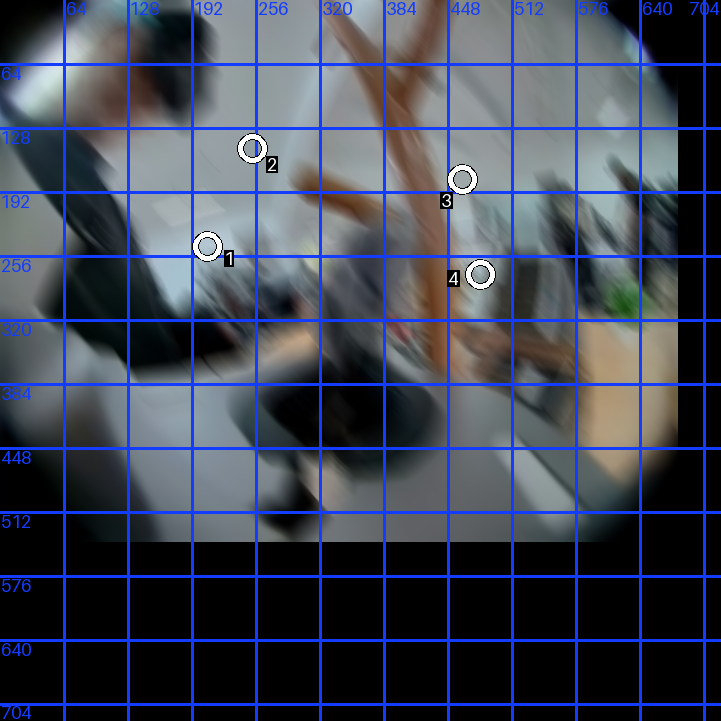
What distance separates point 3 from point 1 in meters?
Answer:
The distance of point 3 from point 1 is about 7.84 m.
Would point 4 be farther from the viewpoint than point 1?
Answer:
no
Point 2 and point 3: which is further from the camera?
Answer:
When point 2 and point 3 are compared by camera distance, the farther is point 3.
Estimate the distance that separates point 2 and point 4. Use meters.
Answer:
The real-world distance between point 2 and point 4 is approximately 5.18 m.
